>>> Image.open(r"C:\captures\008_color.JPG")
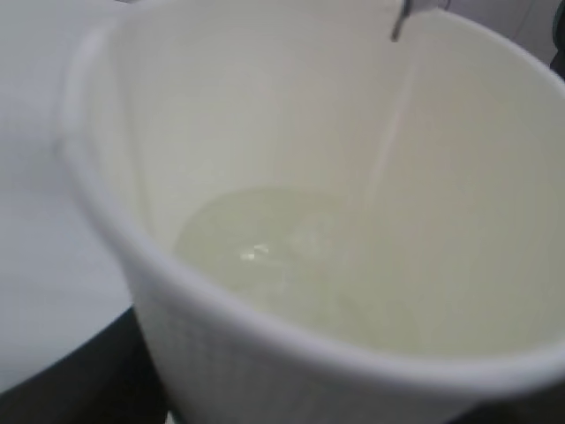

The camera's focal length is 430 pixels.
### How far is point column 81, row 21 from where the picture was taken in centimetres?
47.3 cm

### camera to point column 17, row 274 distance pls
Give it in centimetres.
23.6 cm

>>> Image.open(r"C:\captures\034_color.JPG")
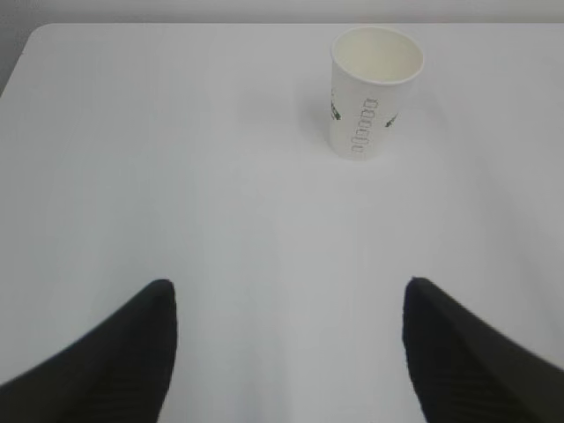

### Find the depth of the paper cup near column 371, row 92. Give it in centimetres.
38.8 cm

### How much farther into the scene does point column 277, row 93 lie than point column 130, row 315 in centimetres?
44.7 cm

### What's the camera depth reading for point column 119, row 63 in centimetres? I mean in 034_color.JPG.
56.4 cm

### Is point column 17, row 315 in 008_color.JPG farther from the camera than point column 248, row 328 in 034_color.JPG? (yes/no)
no

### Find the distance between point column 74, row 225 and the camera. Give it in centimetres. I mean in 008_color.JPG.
26.8 cm

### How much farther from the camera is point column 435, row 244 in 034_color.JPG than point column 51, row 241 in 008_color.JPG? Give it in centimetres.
15.9 cm

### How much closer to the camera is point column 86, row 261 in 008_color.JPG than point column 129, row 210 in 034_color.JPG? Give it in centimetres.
17.5 cm

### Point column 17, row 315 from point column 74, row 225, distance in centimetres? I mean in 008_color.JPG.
6.5 cm

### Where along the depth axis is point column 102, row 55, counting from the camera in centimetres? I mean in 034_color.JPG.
57.4 cm

